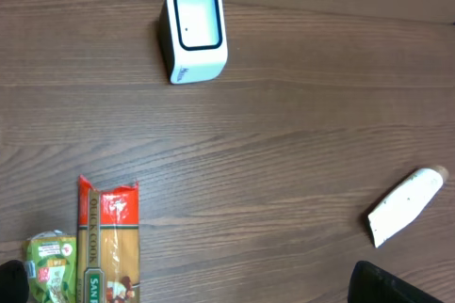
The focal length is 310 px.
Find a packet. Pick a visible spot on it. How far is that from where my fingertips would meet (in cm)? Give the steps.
Where the fingertips would meet: at (180, 278), depth ≈ 9.5 cm
Packet: at (109, 219), depth ≈ 38.7 cm
Ahead = object depth - fingertip depth = 38.7 - 9.5 = 29.2 cm
Right of the fingertips ≈ -9.2 cm
Down from the fingertips ≈ 2.9 cm
Distance = sqrt(ahead^2 + right^2 + down^2) = sqrt(29.2^2 + (-9.2)^2 + 2.9^2) = 30.8 cm
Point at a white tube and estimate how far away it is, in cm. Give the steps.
Pixel: (400, 207)
Opposite edges: (394, 189), (418, 216)
Apparent size = sqrt((418 - 394)^2 + (216 - 189)^2) = 36 px
Physical size ≈ 6.4 cm
Distance = focal length * physical size / apparent size = 310 * 6.4 / 36 = 55.1 cm
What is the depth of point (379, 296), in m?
0.078
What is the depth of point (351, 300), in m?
0.090
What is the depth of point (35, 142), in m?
0.420
